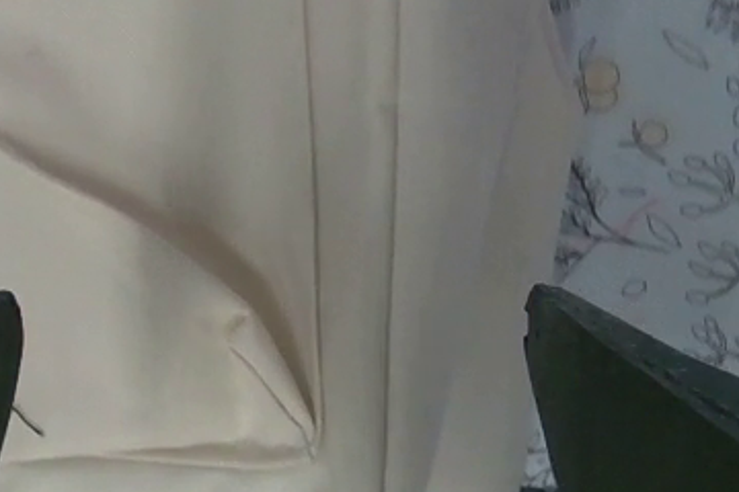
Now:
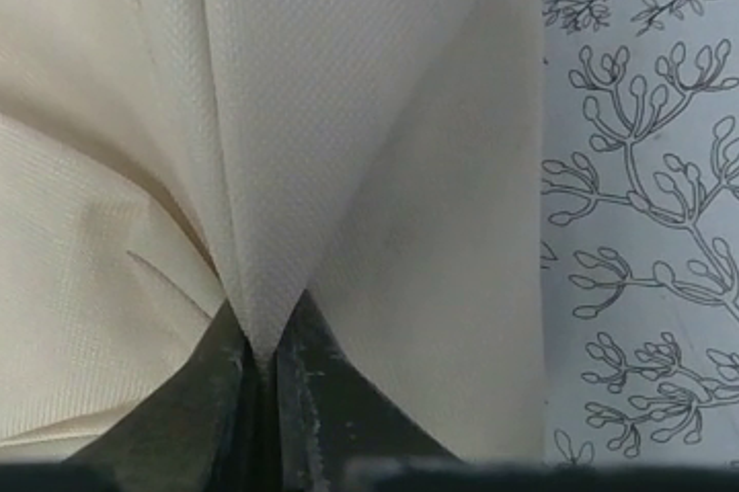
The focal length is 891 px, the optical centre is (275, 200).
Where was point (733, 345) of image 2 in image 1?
out of view
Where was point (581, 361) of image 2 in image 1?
[684, 339]
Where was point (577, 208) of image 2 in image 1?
[710, 203]
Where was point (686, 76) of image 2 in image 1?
out of view
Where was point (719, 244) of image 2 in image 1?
out of view
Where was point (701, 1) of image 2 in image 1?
out of view
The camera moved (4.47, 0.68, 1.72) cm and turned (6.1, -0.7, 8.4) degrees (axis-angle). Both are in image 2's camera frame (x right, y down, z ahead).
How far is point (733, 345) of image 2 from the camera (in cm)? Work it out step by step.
In image 1: out of view, so can't triangulate
Depth by eye ~ 20.2 cm
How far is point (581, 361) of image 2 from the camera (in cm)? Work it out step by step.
In image 1: (684, 339)
Lens distortion: small
Corrected for the turn = (684, 339) rotated by (-6.1, 0.7, -8.4) degrees = (729, 375)
Parallax in x = 729 - 581 = 148 px
Pixels from centre = 729 - 275 = 454 px
Depth = (focal length * move right - pixels from centre * move ahead) / parallax = (891 * 4.47 - 454 * 1.72) / 148 = (3982.77 - 780.88) / 148 = 3201.89 / 148 = 21.6 cm
